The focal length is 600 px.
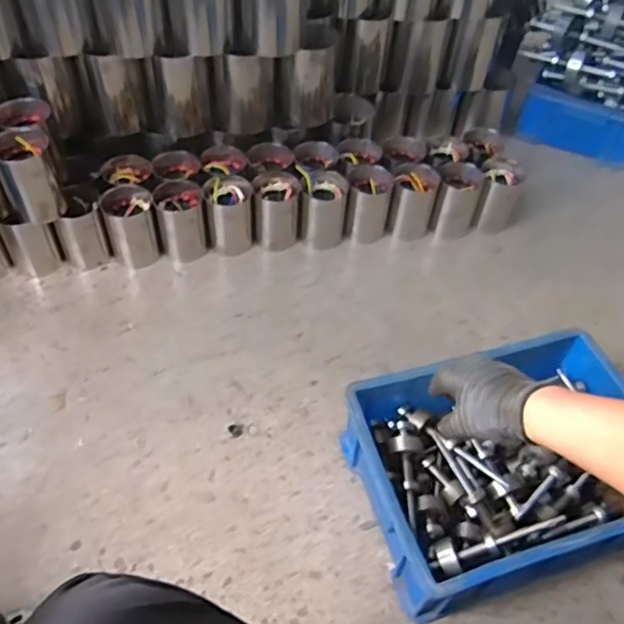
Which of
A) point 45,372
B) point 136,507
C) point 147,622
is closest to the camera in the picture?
point 147,622

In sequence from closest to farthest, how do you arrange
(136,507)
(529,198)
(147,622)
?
(147,622)
(136,507)
(529,198)

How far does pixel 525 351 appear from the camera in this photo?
0.899m

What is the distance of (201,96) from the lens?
1.110 metres

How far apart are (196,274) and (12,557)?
0.552 m

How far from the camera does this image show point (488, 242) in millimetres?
1278

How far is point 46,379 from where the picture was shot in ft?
3.222

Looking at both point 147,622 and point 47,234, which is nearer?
point 147,622

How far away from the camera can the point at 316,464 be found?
908 mm

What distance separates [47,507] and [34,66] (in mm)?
725

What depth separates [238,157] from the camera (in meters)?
1.174

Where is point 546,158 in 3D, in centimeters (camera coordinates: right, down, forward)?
(52.6, -34.6, 135.3)

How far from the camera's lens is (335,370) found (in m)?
1.027

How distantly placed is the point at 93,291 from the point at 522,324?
787 millimetres

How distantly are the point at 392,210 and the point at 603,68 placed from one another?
1.828 ft

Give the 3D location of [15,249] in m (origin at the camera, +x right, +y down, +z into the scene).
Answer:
(-0.528, -0.112, 1.072)

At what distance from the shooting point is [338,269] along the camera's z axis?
120.5 cm

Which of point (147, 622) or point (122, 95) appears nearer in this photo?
point (147, 622)

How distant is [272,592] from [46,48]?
0.933 meters

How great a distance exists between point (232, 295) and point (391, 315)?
30.1 cm

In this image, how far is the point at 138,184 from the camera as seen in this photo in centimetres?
109.8

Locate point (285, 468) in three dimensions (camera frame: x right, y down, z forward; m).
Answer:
(-0.040, 0.234, 0.900)

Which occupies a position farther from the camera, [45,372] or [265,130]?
[265,130]
